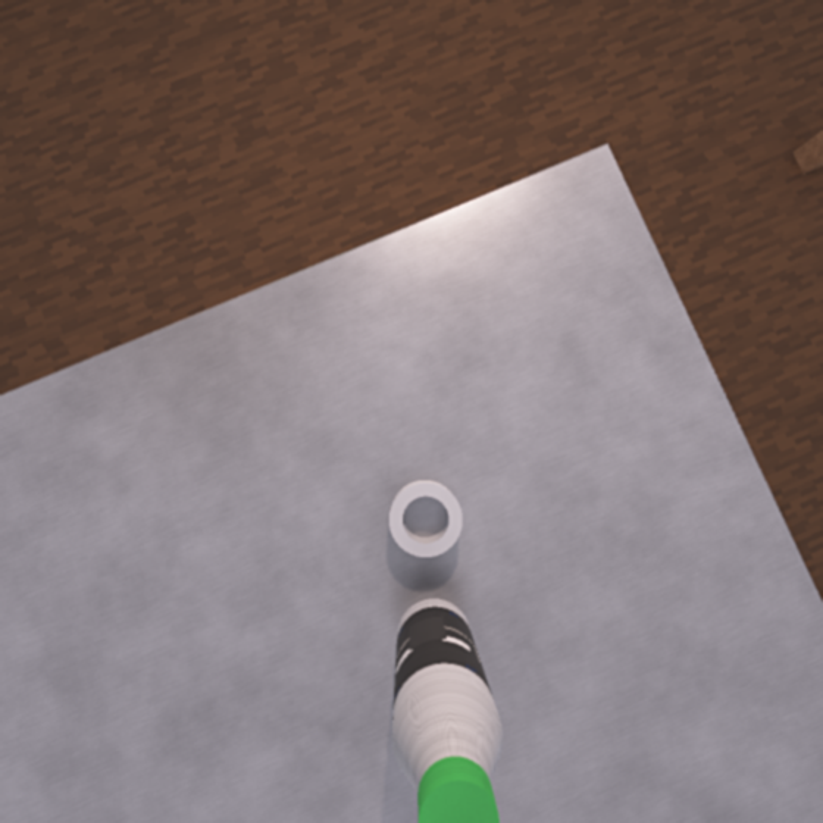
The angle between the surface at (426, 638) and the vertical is 0°.
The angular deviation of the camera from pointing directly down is 3°.
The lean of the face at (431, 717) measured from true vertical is 23°.
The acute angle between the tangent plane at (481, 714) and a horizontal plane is 67°.
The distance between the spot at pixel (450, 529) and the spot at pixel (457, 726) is 12.7cm.
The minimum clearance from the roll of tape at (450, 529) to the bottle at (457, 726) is 3.4cm.
